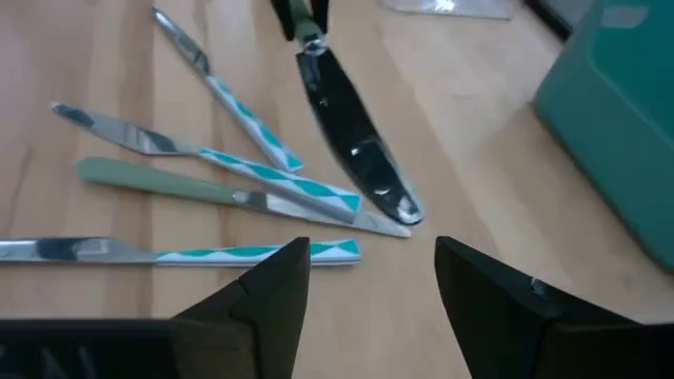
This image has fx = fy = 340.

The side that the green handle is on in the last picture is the left.
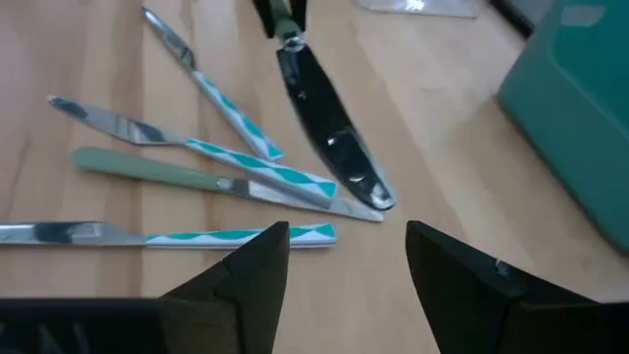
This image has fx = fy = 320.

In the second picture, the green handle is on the left.
